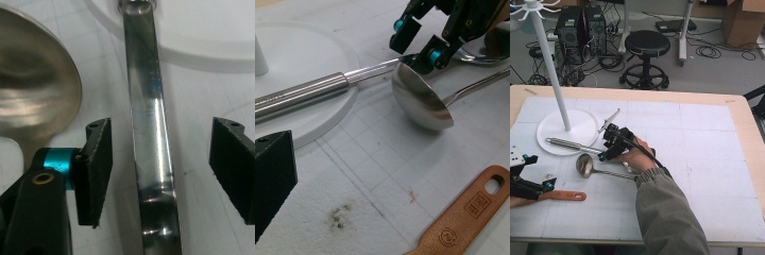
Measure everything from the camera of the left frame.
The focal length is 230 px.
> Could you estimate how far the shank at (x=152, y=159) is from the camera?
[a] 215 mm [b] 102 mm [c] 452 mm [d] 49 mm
b
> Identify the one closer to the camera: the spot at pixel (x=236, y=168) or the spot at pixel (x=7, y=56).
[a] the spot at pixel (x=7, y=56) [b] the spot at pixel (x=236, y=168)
b
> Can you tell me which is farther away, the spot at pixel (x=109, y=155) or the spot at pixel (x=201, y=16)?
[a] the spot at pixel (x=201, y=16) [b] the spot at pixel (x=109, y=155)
a
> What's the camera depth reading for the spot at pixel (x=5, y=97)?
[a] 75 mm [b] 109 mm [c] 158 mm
b
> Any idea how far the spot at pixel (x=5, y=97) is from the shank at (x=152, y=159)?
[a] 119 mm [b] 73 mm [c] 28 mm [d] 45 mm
b
